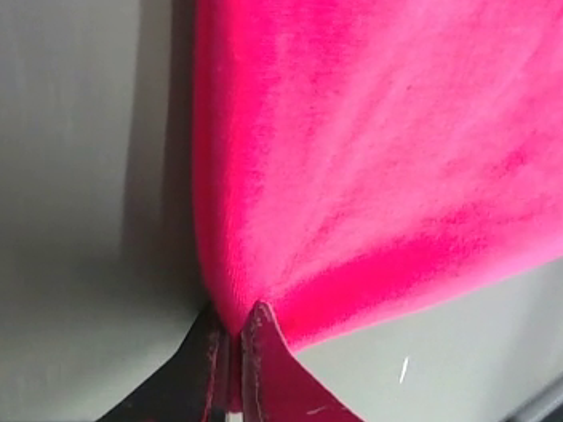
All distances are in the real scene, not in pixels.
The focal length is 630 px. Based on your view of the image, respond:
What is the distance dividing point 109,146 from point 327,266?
6.8 centimetres

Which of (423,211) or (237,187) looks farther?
(423,211)

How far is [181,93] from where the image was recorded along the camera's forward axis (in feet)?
0.38

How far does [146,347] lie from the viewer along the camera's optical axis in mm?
141

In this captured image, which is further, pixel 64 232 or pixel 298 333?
pixel 298 333

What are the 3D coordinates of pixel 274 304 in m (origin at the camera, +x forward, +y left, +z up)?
(0.149, 0.002, -0.022)

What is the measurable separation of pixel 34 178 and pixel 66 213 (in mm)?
10

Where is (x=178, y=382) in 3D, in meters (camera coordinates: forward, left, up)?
(0.093, 0.016, -0.026)

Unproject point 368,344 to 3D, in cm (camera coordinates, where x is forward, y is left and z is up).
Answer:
(22.4, -3.1, -4.8)

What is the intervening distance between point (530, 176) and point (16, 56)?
6.19 inches

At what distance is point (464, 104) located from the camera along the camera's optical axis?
16.7cm

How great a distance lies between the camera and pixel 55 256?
4.40 inches

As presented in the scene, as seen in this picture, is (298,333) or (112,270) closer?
(112,270)

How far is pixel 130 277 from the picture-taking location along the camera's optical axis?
0.418ft

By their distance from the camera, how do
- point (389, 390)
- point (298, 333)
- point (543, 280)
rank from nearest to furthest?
point (298, 333)
point (389, 390)
point (543, 280)

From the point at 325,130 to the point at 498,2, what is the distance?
59 millimetres

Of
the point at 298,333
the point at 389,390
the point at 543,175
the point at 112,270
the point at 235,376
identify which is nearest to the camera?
the point at 235,376

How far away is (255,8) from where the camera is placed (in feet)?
0.37

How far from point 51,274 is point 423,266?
10.4 centimetres

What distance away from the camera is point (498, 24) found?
162 millimetres

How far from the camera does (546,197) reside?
0.673 ft

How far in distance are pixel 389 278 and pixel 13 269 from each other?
0.328 feet

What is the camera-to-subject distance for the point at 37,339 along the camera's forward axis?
118 mm
